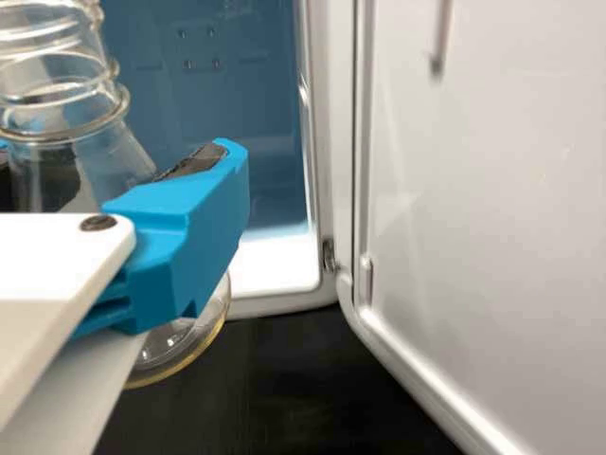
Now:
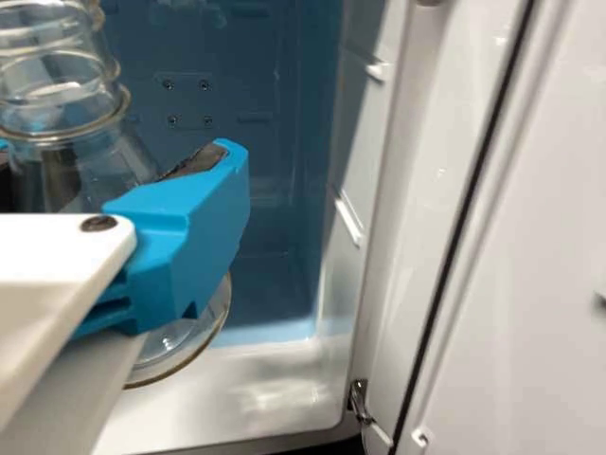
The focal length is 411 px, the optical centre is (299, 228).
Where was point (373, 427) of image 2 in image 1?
[341, 276]
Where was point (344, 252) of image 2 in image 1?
[307, 129]
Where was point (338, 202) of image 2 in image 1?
[301, 90]
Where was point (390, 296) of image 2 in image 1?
[333, 145]
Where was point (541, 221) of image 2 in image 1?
[395, 24]
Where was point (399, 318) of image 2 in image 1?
[340, 161]
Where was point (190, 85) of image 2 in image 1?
[199, 32]
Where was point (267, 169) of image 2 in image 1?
[269, 104]
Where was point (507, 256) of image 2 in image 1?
[385, 64]
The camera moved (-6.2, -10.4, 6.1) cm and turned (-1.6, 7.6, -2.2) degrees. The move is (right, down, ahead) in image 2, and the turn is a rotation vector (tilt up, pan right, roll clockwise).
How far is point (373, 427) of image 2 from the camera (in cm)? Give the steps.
Same point in image 1: (341, 276)
Lens distortion: small
Corrected for the turn = (341, 276) rotated by (1.6, -7.6, 2.2) degrees = (285, 265)
Parallax in y = 265 − 427 = -162 px
Pixels from centre = 265 − 228 = 37 px
Depth = (focal length × move down − pixels from centre × move ahead) / parallax = (411 × (-10.4) − 37 × 6.1) / (-162) = (-4274.4 − 225.7) / (-162) = -4500.1 / (-162) = 27.8 cm
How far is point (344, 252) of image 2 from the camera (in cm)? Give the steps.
Same point in image 1: (307, 129)
Lens distortion: small
Corrected for the turn = (307, 129) rotated by (1.6, -7.6, 2.2) degrees = (256, 115)
Parallax in y = 115 − 252 = -137 px
Pixels from centre = 115 − 228 = -113 px
Depth = (focal length × move down − pixels from centre × move ahead) / parallax = (411 × (-10.4) − (-113) × 6.1) / (-137) = (-4274.4 − (-689.3)) / (-137) = -3585.1 / (-137) = 26.2 cm
